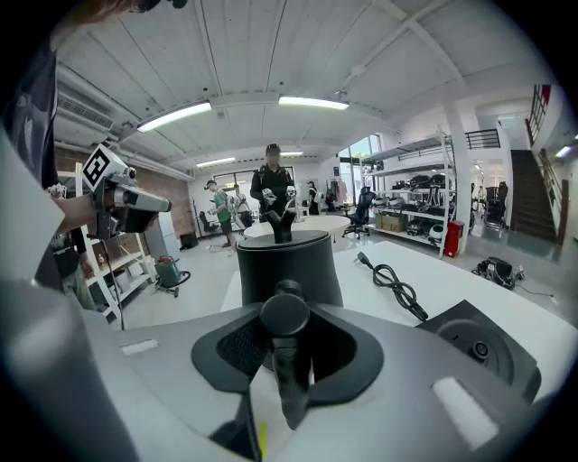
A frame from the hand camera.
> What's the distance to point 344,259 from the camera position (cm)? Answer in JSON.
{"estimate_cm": 42.1}
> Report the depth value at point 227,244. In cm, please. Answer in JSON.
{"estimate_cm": 377.5}
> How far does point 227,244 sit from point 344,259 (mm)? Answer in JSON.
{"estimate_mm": 3895}
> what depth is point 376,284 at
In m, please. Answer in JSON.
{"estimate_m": 0.271}
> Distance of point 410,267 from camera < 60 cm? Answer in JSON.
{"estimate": true}
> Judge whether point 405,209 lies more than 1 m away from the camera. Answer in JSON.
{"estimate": true}
